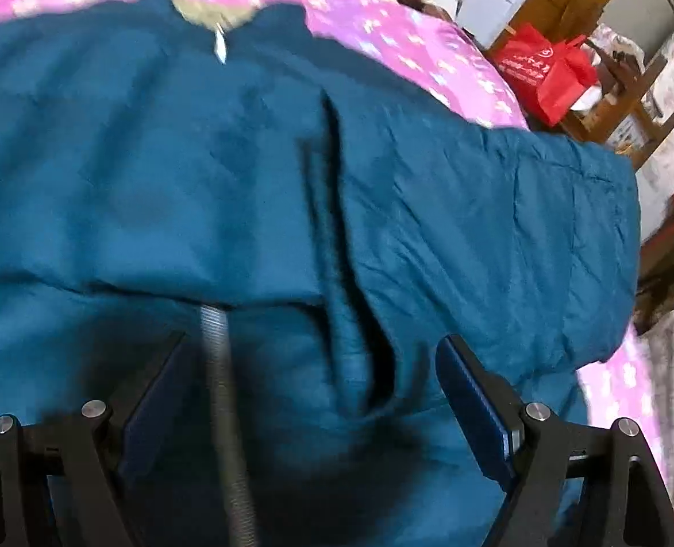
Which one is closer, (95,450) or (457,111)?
(95,450)

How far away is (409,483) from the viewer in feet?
0.484

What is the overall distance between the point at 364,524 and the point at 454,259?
0.125 metres

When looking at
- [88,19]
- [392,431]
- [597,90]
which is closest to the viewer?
[392,431]

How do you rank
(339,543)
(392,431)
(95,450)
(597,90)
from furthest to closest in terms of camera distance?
1. (597,90)
2. (392,431)
3. (339,543)
4. (95,450)

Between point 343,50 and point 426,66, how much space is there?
29.0 cm

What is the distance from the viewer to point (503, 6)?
0.875 metres

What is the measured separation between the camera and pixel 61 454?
0.161 ft

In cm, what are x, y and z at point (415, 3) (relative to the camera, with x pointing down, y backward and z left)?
(-71.6, -73.0, -22.6)

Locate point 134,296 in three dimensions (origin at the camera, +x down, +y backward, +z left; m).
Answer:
(0.011, -0.135, 0.087)

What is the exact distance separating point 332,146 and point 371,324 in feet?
0.286

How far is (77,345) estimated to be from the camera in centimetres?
11.3

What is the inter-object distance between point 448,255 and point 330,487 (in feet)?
0.370

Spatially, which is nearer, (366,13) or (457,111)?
(457,111)

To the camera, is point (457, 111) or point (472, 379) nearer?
point (472, 379)

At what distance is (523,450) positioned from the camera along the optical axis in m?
0.066

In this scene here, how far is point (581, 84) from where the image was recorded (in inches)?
32.92

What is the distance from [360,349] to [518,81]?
116.7cm

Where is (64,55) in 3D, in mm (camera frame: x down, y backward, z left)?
(-155, -161, 196)

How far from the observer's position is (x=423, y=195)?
0.502 ft

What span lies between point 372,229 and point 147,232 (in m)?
0.093

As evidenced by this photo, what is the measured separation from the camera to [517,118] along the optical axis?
617 mm

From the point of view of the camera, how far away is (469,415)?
0.087 meters
